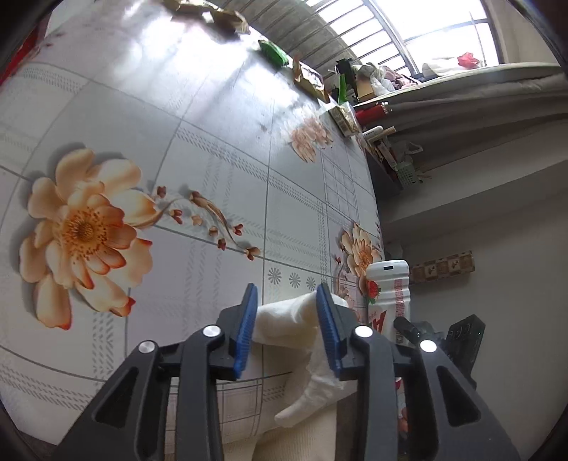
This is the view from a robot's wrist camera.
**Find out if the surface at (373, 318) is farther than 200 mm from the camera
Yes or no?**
yes

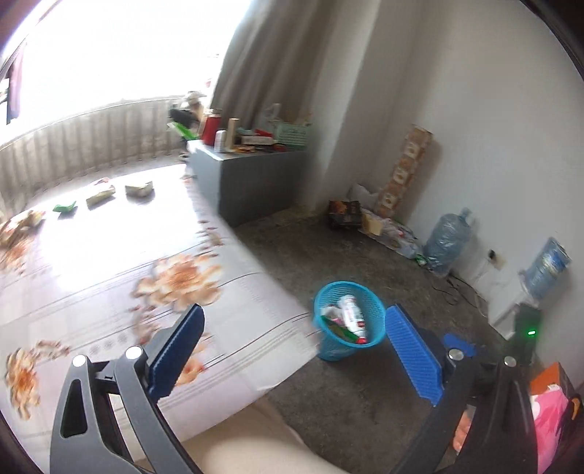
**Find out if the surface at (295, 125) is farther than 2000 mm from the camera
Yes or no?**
no

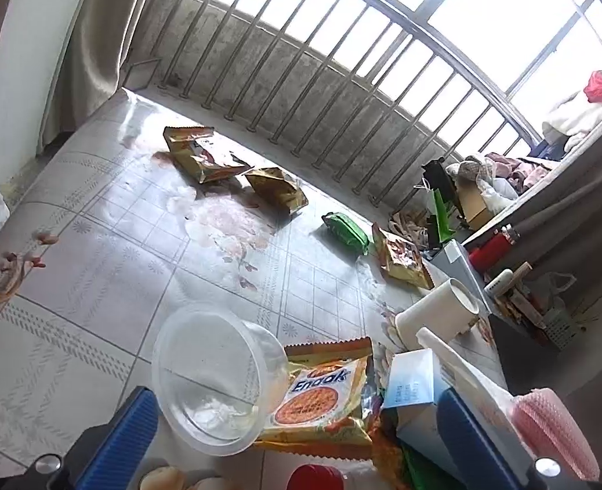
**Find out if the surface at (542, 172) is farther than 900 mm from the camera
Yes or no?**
yes

